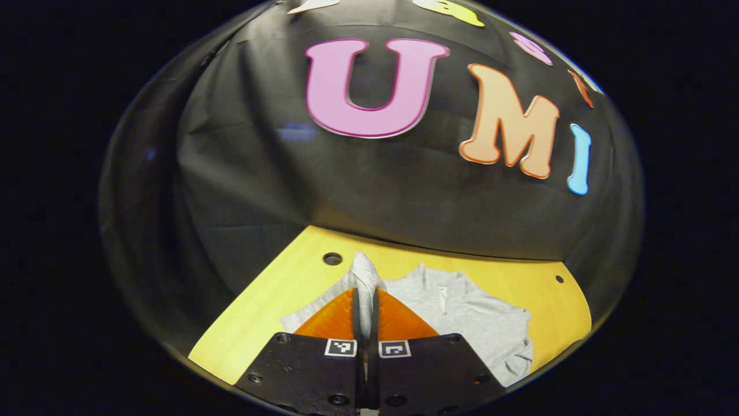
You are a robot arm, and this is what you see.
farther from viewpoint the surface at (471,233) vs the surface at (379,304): the surface at (471,233)
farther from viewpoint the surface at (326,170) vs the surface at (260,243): the surface at (260,243)
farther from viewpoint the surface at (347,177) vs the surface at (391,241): the surface at (391,241)
